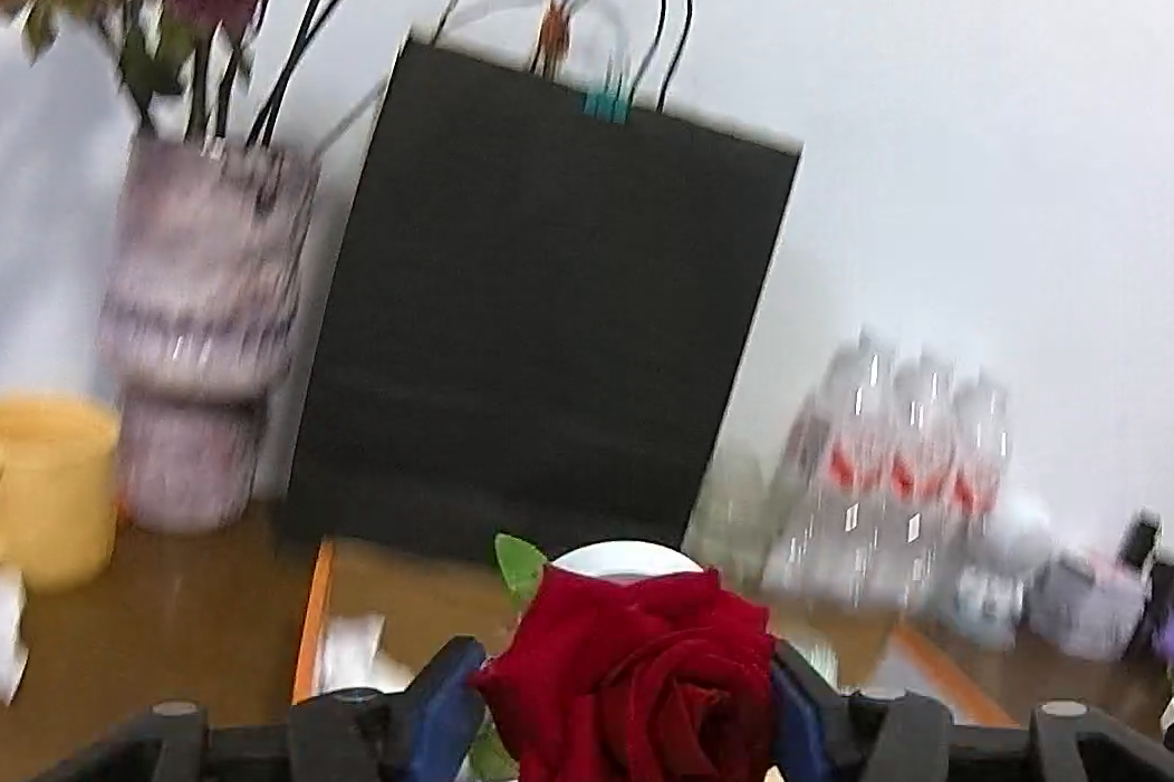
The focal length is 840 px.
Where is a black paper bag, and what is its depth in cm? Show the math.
Pixel: (549, 277)
Edge pixels: (332, 280), (728, 396)
Size in the image = sqrt((728 - 332)^2 + (396 - 280)^2) = 413 px
Real size ≈ 25.0 cm
Distance = focal length * real size / size in the image = 840 * 25.0 / 413 = 50.8 cm
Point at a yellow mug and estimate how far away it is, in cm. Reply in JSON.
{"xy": [28, 503], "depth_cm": 35.1}
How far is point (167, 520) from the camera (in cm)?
47.5
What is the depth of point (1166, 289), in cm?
71.7
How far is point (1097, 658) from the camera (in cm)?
72.6
